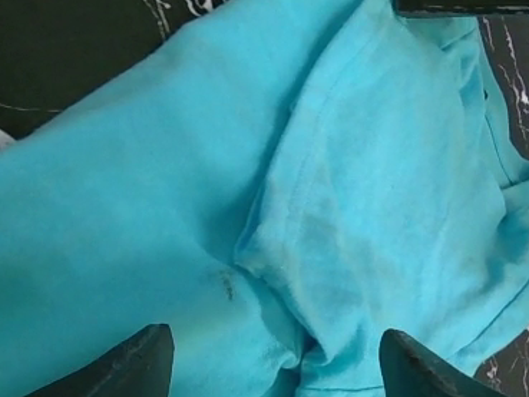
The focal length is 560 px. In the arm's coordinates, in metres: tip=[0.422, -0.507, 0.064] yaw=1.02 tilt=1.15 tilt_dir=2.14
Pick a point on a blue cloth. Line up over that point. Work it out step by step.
Blue cloth: at (298, 184)
Where the gripper would land: (203, 341)
Offset right in the image ≈ 0.036 m
Offset up in the image ≈ 0.055 m
Image right, in the arm's axes = (cos(yaw), sin(yaw)) = (cos(1.02), sin(1.02)) = (0.523, 0.852)
Image up, in the arm's axes = (-sin(yaw), cos(yaw)) = (-0.852, 0.523)
Move = offset right × image right + offset up × image up = 0.036 × (0.523, 0.852) + 0.055 × (-0.852, 0.523) = (-0.028, 0.059) m
Target = tip + move = (0.422, -0.507) + (-0.028, 0.059) = (0.394, -0.448) m
Distance to move = √((-0.028)² + 0.059²) = 0.065 m
Lined up before moving (within 0.02 m)? 0.065 ≥ 0.02, so no
